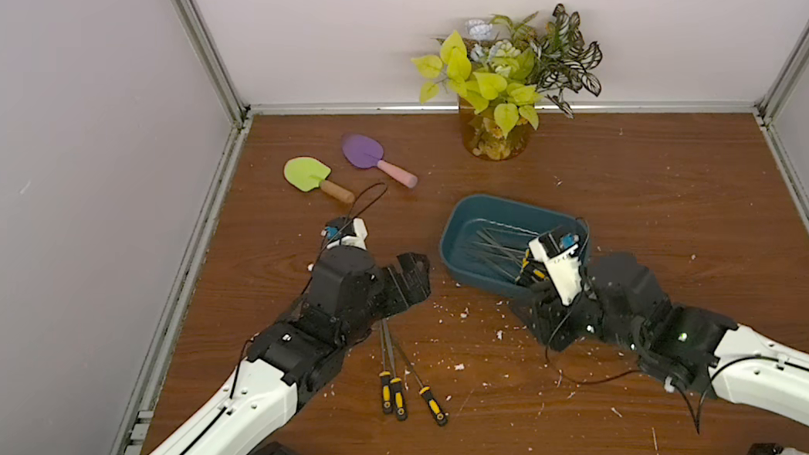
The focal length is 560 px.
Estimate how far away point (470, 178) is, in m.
1.134
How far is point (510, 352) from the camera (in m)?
0.892
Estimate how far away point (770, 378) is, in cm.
52.0
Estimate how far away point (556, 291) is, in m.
0.705
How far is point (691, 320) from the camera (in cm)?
60.6
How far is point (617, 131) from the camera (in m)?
1.212
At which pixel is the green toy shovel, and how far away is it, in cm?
(309, 175), 112.6 cm
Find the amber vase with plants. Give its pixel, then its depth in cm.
(503, 68), 103.8 cm
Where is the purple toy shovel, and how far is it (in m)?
(367, 154), 1.168 m
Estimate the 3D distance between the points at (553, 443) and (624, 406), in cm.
12.2
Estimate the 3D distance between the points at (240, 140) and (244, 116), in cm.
6.8
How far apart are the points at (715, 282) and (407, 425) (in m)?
0.573
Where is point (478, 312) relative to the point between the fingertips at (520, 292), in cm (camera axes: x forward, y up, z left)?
14.6, -6.9, 5.9
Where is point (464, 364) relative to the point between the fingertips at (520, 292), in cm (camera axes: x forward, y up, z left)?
8.9, -13.5, 8.1
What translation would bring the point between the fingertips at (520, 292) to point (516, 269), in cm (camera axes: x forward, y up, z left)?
18.5, -0.3, -0.8
